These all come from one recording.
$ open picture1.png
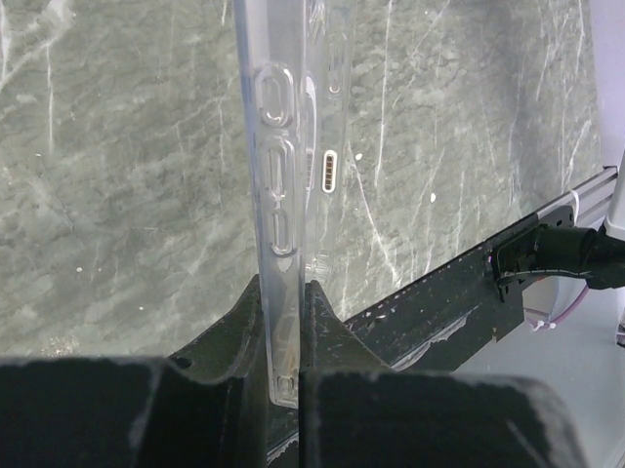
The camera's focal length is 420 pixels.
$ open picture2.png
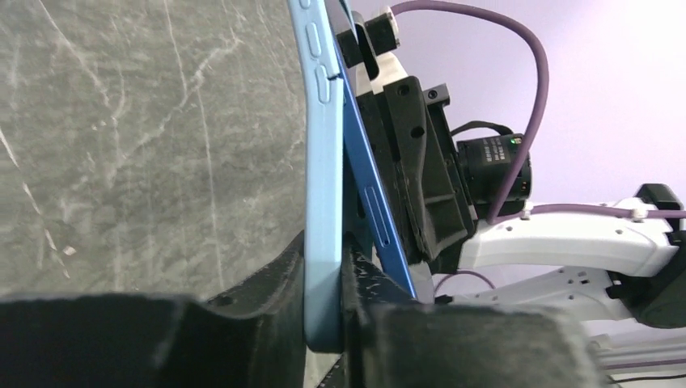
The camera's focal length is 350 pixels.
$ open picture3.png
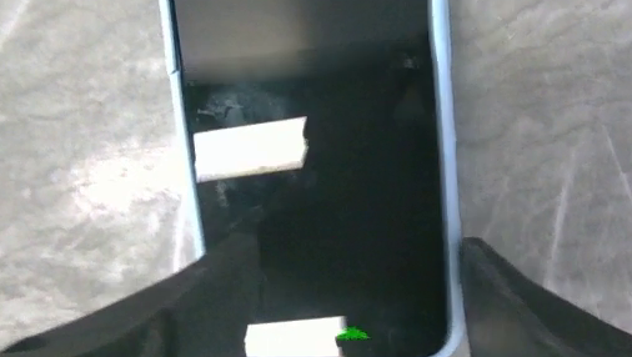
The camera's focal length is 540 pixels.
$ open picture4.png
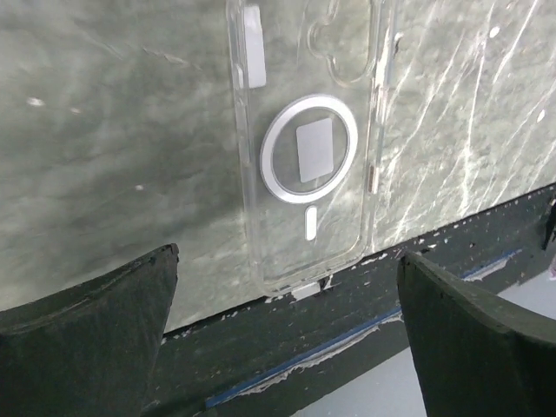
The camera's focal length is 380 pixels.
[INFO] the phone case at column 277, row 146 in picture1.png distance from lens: 98 mm
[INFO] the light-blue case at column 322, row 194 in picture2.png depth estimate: 107 mm
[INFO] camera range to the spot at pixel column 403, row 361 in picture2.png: 31 mm
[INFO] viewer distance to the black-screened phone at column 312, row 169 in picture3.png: 153 mm
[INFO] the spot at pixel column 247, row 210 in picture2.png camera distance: 451 mm
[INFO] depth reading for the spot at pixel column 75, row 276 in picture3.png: 188 mm
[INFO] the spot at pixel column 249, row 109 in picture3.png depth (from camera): 156 mm
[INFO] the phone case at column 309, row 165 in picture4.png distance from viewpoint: 188 mm
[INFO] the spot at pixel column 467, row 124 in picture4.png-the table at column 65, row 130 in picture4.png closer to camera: The table at column 65, row 130 in picture4.png
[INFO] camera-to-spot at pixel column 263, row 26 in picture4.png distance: 148 mm
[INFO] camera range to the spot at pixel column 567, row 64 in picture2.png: 613 mm
